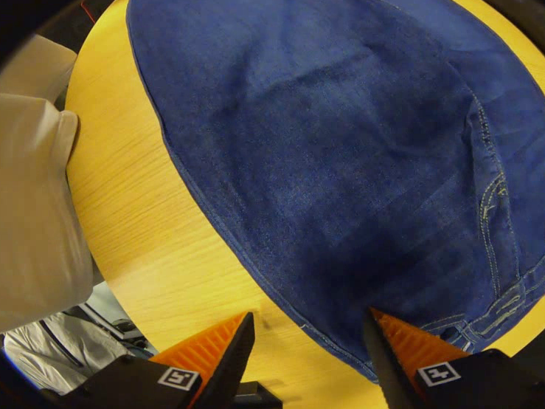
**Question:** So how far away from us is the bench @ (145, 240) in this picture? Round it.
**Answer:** 13 centimetres

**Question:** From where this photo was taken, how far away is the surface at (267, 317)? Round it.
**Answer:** 13 centimetres

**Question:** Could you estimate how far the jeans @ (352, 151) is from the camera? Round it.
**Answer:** 11 centimetres

